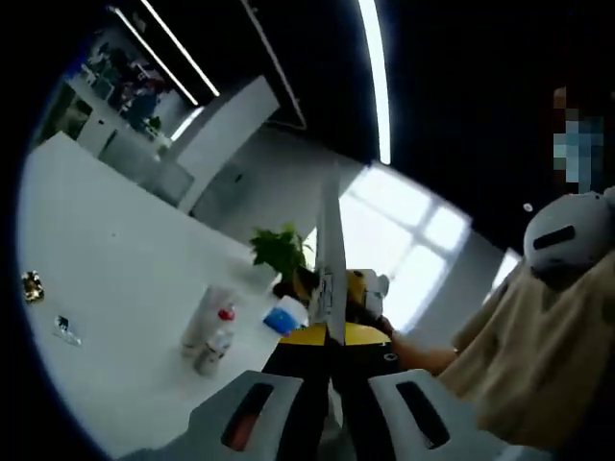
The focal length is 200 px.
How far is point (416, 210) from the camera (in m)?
2.495
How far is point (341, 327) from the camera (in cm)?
9.9
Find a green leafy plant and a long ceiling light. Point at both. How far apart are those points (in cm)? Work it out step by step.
Green leafy plant: pixel (279, 250), depth ~ 106.0 cm
Long ceiling light: pixel (382, 115), depth ~ 178.7 cm
Gap in the image plane ~ 155.7 cm
Depth gap = 178.7 - 106.0 = 72.7 cm
Straight-line distance = sqrt(gap in the image plane**2 + depth gap**2) = sqrt(155.7**2 + 72.7**2) = 171.8 cm
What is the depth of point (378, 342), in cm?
8.6
